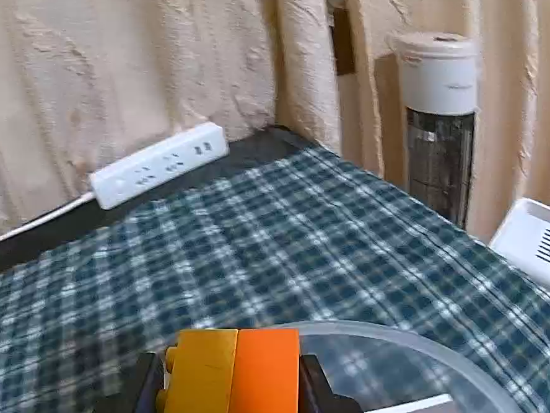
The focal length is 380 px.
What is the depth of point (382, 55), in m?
0.46
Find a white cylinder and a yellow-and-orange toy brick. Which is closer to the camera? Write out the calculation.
White cylinder: pixel (440, 65), depth ~ 37.8 cm
Yellow-and-orange toy brick: pixel (230, 395), depth ~ 10.2 cm
Depths: 10.2 < 37.8
Answer: yellow-and-orange toy brick
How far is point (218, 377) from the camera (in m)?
0.11
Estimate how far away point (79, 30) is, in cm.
36.5
